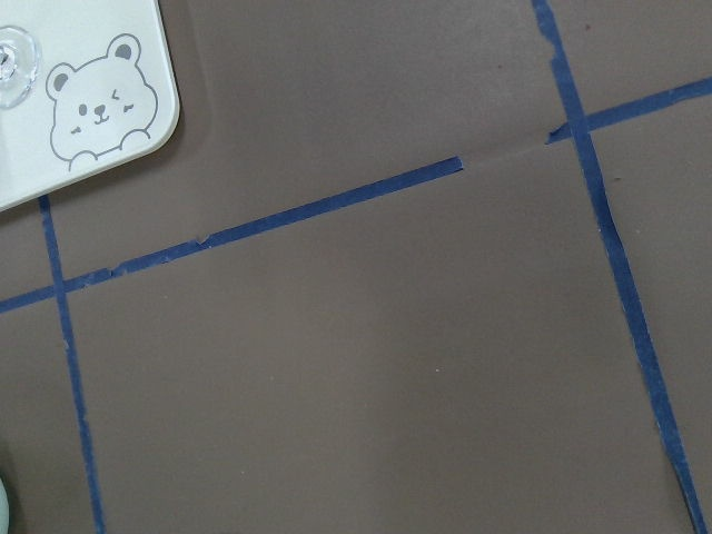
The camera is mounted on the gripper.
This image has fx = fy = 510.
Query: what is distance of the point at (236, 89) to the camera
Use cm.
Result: 37.5 cm
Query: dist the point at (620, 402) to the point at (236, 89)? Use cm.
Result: 32.7 cm
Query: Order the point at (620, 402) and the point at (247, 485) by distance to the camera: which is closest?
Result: the point at (620, 402)
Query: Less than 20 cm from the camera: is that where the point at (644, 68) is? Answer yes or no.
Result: no
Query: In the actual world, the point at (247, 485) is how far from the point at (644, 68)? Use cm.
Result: 36.9 cm
